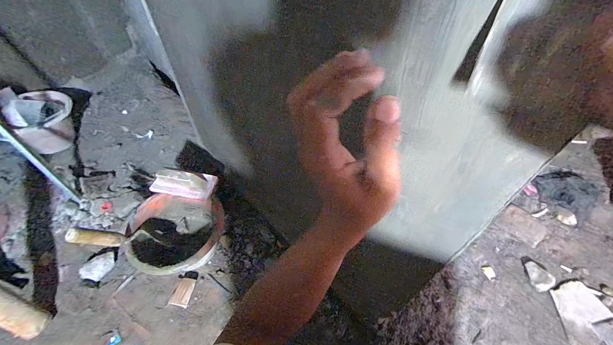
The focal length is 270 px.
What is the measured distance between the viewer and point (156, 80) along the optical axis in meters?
1.286

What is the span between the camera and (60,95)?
1.097m

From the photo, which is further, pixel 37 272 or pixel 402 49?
pixel 37 272

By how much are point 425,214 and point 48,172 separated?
1228 millimetres

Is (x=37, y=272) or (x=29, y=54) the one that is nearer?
(x=37, y=272)

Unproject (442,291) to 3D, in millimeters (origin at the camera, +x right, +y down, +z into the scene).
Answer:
(386, 336, 775)

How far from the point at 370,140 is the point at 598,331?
0.983m

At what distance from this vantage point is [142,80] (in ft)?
4.070

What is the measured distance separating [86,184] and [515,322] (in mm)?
1405

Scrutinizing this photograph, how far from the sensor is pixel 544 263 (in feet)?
2.749

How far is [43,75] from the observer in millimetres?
1028

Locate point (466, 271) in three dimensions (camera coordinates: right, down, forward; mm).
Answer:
(483, 299, 824)

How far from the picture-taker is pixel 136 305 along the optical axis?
0.751m

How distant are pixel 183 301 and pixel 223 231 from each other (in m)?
0.212

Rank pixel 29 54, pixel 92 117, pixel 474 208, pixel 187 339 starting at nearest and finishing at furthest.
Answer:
1. pixel 474 208
2. pixel 187 339
3. pixel 29 54
4. pixel 92 117

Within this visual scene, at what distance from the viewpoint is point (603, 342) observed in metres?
0.695

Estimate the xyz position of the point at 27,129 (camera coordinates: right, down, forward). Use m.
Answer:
(-0.936, -0.143, 0.919)

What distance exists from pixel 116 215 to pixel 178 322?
44.6 centimetres

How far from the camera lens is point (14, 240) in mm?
852

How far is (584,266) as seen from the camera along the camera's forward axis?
0.835 meters

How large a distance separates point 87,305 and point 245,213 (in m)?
0.486

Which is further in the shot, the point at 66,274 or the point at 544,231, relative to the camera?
the point at 544,231

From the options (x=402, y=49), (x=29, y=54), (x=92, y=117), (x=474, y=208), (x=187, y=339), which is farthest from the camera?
(x=92, y=117)
